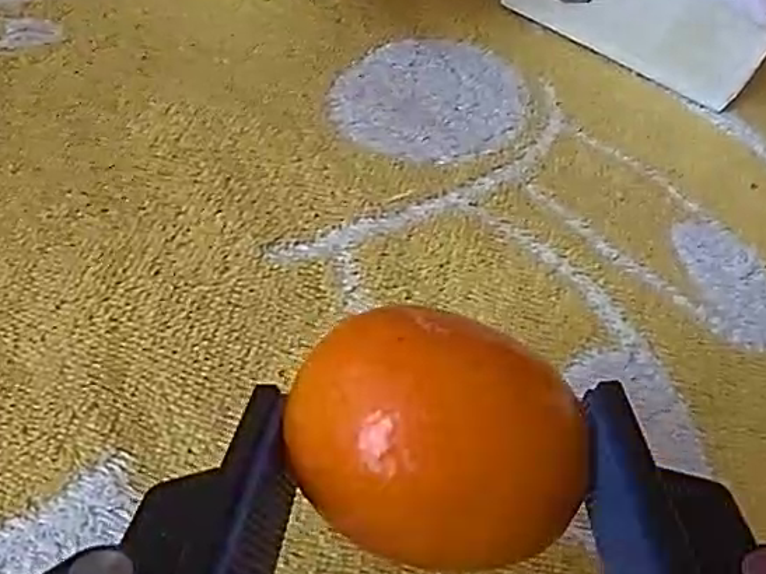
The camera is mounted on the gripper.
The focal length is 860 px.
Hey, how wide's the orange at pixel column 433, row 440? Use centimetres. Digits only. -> 4.0
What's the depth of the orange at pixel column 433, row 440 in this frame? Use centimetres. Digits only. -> 10.0
